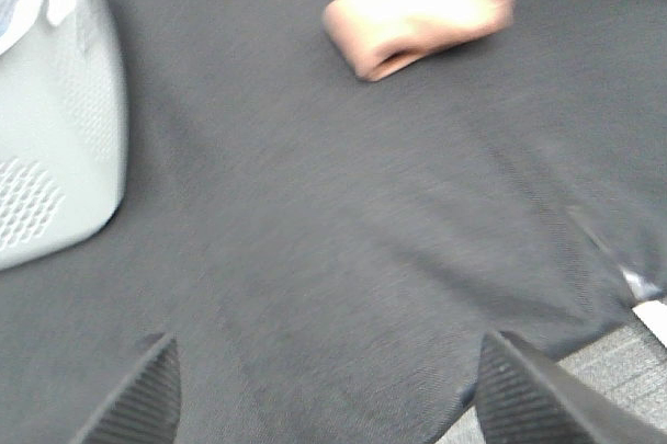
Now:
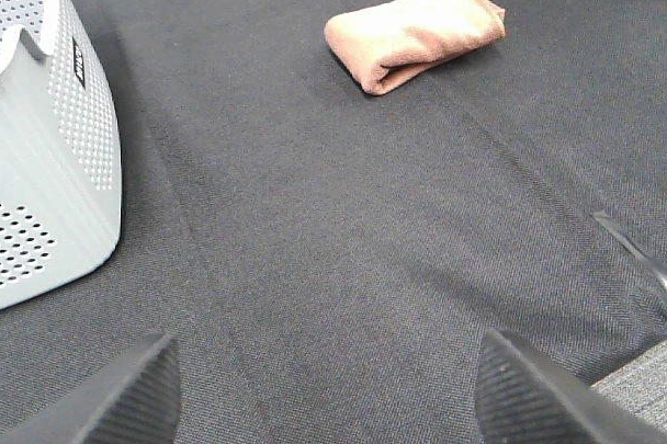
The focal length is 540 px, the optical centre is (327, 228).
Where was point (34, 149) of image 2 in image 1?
[42, 117]
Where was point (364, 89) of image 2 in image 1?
[358, 75]
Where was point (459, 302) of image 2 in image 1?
[436, 283]
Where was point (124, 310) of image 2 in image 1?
[120, 274]
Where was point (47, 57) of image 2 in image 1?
[56, 27]
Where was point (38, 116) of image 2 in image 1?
[47, 85]
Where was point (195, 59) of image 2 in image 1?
[196, 32]
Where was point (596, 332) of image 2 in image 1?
[560, 317]
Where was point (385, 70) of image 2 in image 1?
[381, 57]
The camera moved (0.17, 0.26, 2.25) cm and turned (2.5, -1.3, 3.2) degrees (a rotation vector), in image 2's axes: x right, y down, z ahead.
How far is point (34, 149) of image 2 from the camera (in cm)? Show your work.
Same point in image 1: (42, 117)
Lens distortion: small
Corrected for the turn = (42, 117) rotated by (-2.5, 1.3, -3.2) degrees = (55, 158)
Shift in x = 55 - 34 = 21 px
Pixels from centre = 55 - 327 = -272 px
Depth = (focal length * move right - pixels from centre * move ahead) / shift = (540 * 0.17 - (-272) * 2.25) / 21 = (91.8 - (-612)) / 21 = 703.8 / 21 = 33.5 cm
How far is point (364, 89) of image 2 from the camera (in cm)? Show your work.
Same point in image 1: (358, 75)
Lens distortion: small
Corrected for the turn = (358, 75) rotated by (-2.5, 1.3, -3.2) degrees = (362, 98)
Shift in y = 98 - 89 = 9 px, too small to triangulate
Estimated depth: about 54.4 cm
